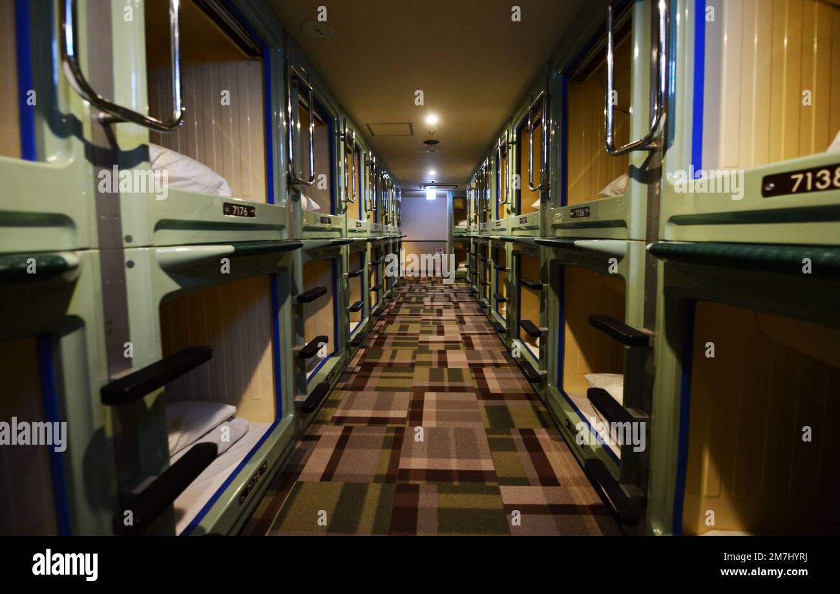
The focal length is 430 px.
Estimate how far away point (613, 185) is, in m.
1.89
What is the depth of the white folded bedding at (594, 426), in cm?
229.7
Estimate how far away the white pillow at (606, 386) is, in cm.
238.5
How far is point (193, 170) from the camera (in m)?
1.46
